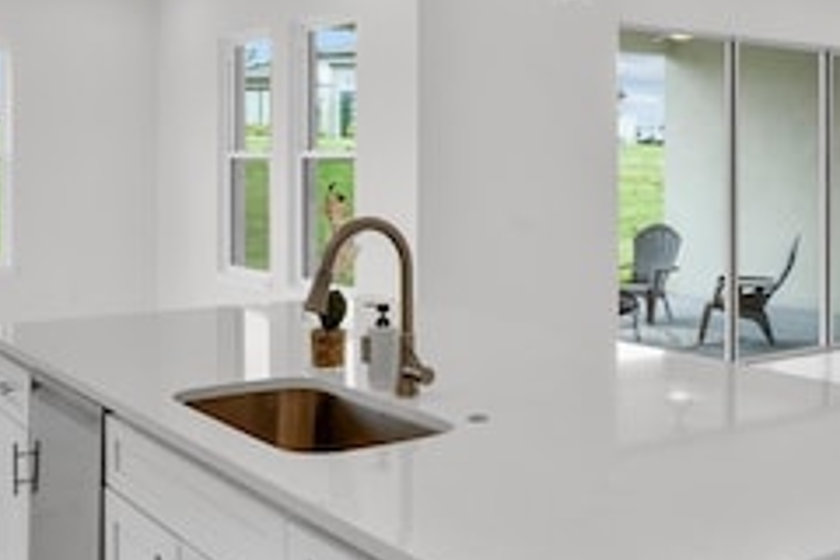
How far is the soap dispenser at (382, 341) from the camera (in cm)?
245.3
